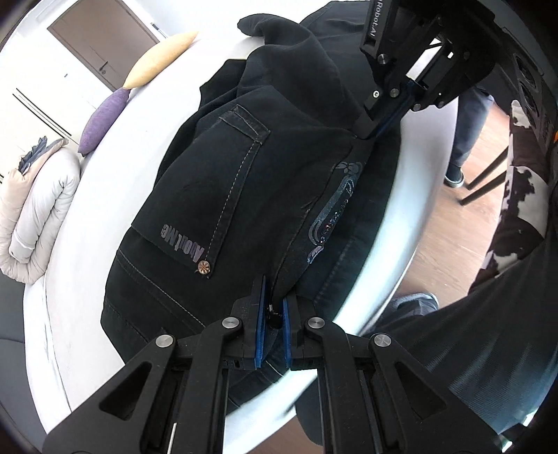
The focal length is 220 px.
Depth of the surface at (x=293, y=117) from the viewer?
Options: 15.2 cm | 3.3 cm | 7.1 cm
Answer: 15.2 cm
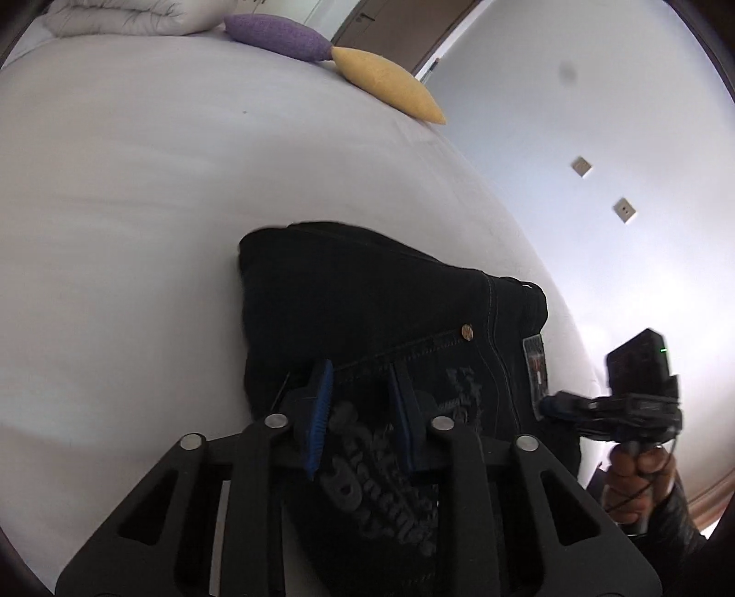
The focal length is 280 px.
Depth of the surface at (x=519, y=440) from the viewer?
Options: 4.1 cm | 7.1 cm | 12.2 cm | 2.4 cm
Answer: 7.1 cm
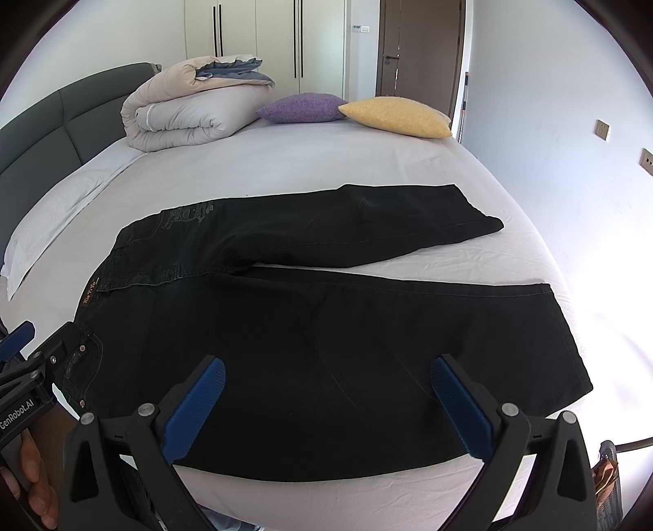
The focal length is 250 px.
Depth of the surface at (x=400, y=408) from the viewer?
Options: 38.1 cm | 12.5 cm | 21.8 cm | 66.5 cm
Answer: 21.8 cm
